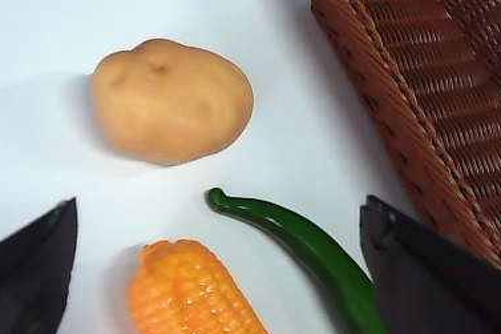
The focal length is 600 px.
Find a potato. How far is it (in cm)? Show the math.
Pixel: (173, 103)
Endpoints: (99, 122), (245, 76)
Size in the image = √((245 − 99)² + (122 − 76)²) = 153 px
True size ≈ 8.3 cm
Depth = focal length × true size ÷ size in the image = 600 × 8.3 ÷ 153 = 32.5 cm
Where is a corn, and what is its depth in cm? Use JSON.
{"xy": [197, 322], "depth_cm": 25.4}
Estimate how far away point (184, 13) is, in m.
0.417
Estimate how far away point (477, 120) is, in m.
0.431
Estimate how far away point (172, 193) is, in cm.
34.3
